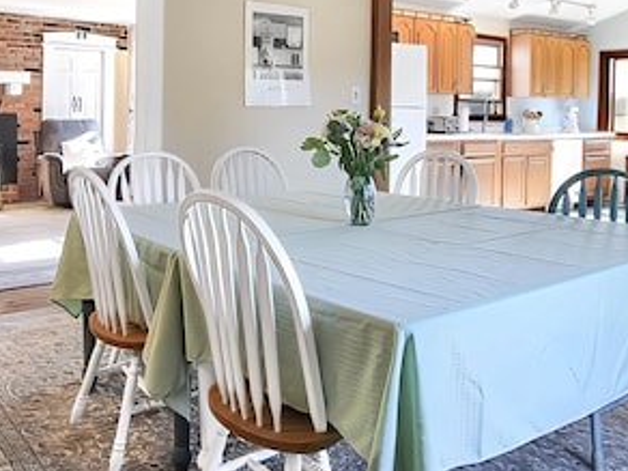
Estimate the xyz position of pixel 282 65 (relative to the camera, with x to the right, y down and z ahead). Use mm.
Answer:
(-231, -1241, 4826)

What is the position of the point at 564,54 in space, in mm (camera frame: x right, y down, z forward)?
(3046, -2230, 8331)

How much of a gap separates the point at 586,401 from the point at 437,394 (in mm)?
589

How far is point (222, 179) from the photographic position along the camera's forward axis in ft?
11.4

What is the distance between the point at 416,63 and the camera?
5890mm

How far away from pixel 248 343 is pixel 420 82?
488cm

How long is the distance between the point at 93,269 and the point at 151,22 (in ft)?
8.07

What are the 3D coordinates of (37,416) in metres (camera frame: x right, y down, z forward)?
(-1.02, 0.66, 2.51)

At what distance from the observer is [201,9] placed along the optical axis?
435 centimetres

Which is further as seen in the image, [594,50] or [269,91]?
[594,50]

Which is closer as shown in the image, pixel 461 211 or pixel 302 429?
pixel 302 429

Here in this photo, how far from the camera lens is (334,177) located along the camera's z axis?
5.26m

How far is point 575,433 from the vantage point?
2566 mm

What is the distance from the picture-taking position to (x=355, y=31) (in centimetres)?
522

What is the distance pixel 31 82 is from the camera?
822 cm

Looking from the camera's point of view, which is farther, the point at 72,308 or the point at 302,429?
the point at 72,308

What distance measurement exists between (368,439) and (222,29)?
368 centimetres

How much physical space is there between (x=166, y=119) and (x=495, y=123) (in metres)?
5.15

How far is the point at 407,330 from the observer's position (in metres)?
1.27

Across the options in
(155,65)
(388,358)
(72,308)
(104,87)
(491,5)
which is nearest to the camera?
(388,358)

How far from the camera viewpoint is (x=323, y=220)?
8.06ft

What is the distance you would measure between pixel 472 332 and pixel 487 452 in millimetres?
256

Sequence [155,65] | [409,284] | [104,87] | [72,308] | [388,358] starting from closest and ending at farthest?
[388,358], [409,284], [72,308], [155,65], [104,87]
